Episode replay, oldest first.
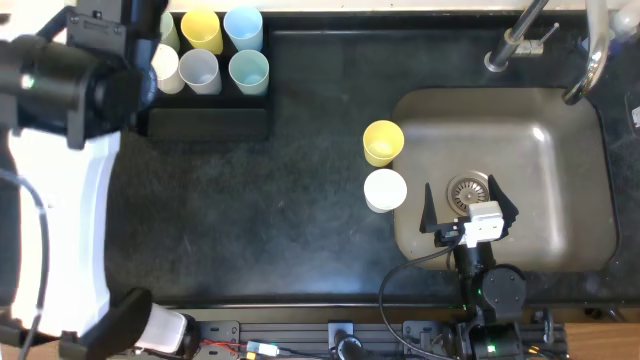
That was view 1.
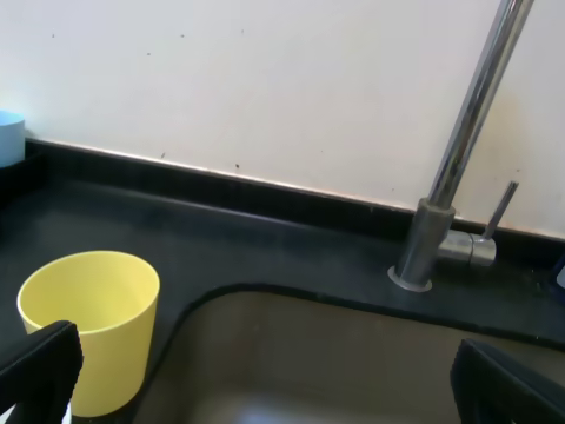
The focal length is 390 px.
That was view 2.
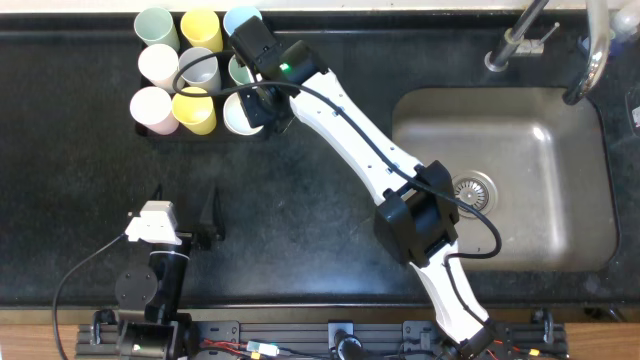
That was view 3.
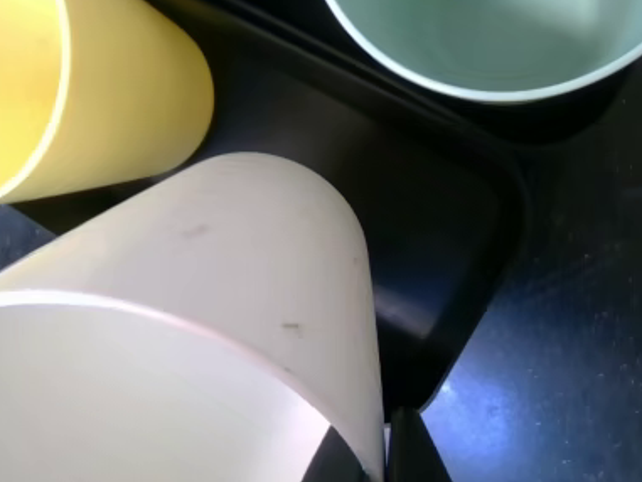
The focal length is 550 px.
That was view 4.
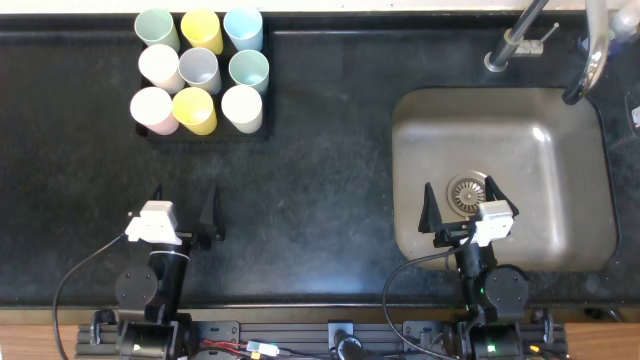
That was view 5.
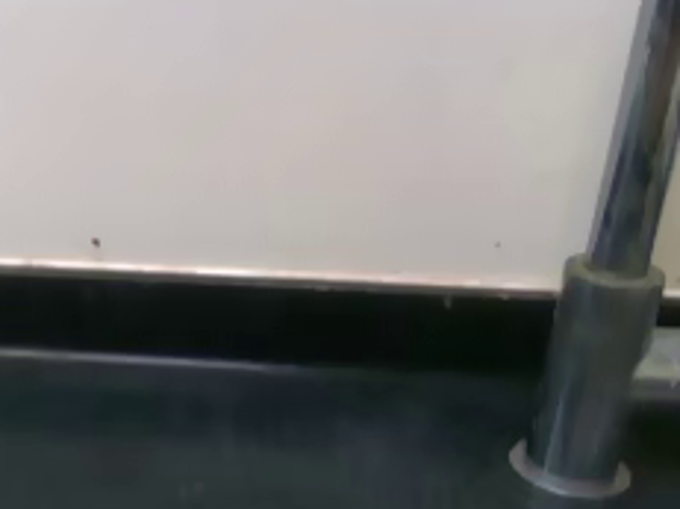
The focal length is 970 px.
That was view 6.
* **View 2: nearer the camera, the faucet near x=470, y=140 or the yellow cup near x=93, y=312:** the yellow cup
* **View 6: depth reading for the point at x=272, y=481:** 15.9 inches
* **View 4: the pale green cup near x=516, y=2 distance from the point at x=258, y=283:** 5.4 inches
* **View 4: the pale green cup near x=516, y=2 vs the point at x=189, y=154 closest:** the pale green cup near x=516, y=2
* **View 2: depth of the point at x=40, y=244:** 14.9 inches
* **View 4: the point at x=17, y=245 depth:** 9.5 inches
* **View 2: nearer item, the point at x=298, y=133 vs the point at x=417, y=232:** the point at x=417, y=232
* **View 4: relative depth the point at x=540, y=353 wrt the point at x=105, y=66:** 1.8 inches
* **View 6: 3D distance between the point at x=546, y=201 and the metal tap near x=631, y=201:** 4.2 inches
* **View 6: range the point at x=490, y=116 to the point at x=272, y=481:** 8.0 inches
